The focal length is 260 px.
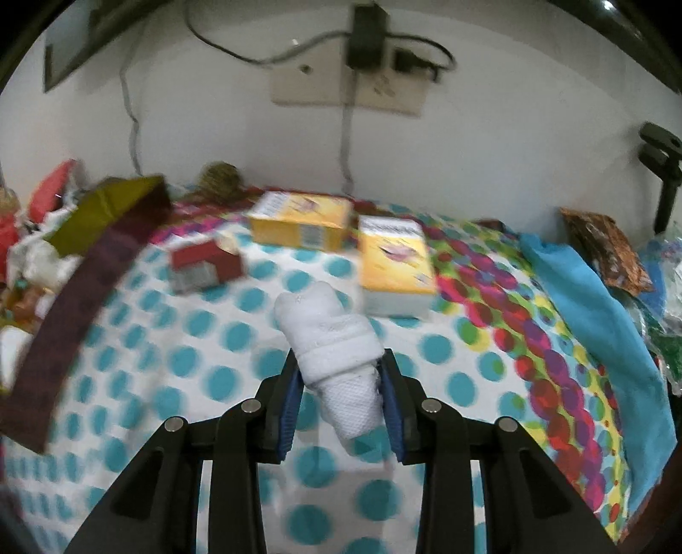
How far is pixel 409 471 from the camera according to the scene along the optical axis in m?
0.113

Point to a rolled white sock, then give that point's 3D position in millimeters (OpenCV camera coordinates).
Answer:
(336, 350), at (-2, 23, 98)

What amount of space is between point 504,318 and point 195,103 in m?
0.443

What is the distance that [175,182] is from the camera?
1.151 ft

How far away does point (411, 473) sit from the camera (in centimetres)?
11.2

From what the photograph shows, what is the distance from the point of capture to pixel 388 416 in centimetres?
8.7

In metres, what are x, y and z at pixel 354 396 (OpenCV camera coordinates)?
(0.005, 0.040, 0.093)

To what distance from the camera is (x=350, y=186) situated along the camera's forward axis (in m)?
0.308

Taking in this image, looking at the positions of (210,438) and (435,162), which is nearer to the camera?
(210,438)

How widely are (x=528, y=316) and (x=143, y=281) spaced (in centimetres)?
35.6

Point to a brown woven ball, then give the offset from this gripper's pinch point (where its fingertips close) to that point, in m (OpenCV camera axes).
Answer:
[219,178], offset (-0.141, -0.164, 0.130)

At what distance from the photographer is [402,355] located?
165 millimetres

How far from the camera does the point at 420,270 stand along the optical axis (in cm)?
17.9

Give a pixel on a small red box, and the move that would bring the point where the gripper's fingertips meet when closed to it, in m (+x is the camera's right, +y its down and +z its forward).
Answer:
(205, 266), offset (-0.103, -0.054, 0.049)

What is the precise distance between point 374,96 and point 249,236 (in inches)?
7.75

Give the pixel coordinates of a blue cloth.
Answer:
(596, 320)

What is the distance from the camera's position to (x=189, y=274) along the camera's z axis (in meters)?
0.174

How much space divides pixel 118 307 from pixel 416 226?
0.919 feet

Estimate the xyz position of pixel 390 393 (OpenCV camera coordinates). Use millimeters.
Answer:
(18, 37, 88)

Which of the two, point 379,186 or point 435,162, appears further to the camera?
point 379,186
